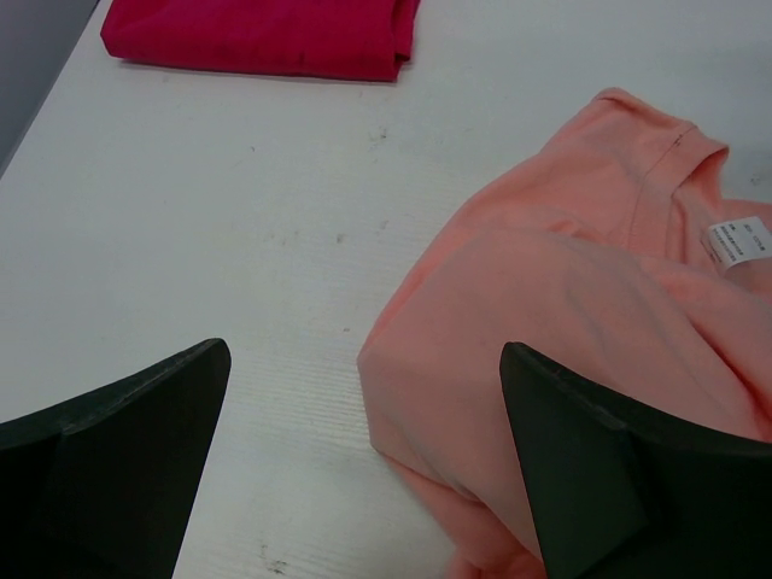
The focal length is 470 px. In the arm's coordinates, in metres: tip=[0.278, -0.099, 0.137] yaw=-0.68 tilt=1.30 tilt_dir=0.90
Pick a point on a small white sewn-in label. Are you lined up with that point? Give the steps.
Small white sewn-in label: pixel (738, 241)
Going straight down, the gripper lands at: (379, 399)
Error right in the image ≈ 0.182 m
Error up in the image ≈ 0.077 m
Image right, in the arm's axes = (cos(yaw), sin(yaw)) = (cos(-0.68), sin(-0.68)) = (0.778, -0.629)
Image up, in the arm's axes = (-sin(yaw), cos(yaw)) = (0.629, 0.778)
Move = error right · image right + error up · image up = 0.182 · (0.778, -0.629) + 0.077 · (0.629, 0.778) = (0.190, -0.055) m
New position = tip + move = (0.278, -0.099) + (0.190, -0.055) = (0.468, -0.154) m
Length of the move = √(0.190² + (-0.055)²) = 0.198 m
Lined up (within 0.02 m)? 0.198 ≥ 0.02, so no
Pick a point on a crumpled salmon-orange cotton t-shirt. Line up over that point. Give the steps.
Crumpled salmon-orange cotton t-shirt: pixel (567, 326)
Going straight down, the gripper lands at: (379, 399)
Error right in the image ≈ 0.078 m
Error up in the image ≈ 0.022 m
Image right, in the arm's axes = (cos(yaw), sin(yaw)) = (cos(-0.68), sin(-0.68)) = (0.778, -0.629)
Image up, in the arm's axes = (-sin(yaw), cos(yaw)) = (0.629, 0.778)
Move = error right · image right + error up · image up = 0.078 · (0.778, -0.629) + 0.022 · (0.629, 0.778) = (0.075, -0.032) m
New position = tip + move = (0.278, -0.099) + (0.075, -0.032) = (0.353, -0.131) m
Length of the move = √(0.075² + (-0.032)²) = 0.082 m
Lined up before the move (within 0.02 m)? 0.082 ≥ 0.02, so no
